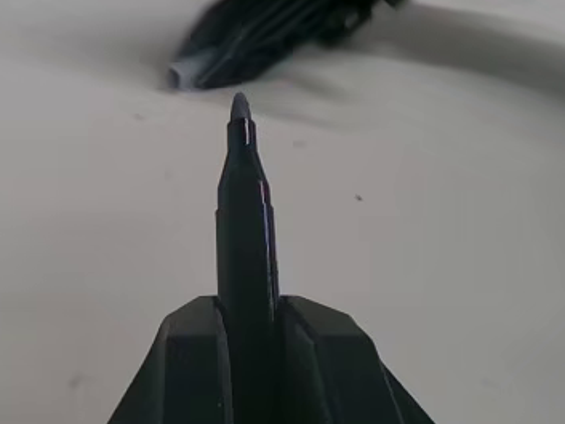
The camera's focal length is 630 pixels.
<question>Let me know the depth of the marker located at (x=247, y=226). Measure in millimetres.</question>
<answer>Close to 95 millimetres.</answer>
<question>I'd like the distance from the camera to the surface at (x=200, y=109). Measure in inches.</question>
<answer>10.8 inches, roughly.</answer>
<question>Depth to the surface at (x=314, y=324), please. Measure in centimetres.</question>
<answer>Maybe 7.9 centimetres.</answer>
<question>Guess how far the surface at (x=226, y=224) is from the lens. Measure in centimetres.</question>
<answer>Looks like 9.5 centimetres.</answer>
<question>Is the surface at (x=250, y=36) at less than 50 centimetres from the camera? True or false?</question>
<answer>True.</answer>
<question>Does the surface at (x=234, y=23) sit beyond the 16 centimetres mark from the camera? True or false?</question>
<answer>True.</answer>
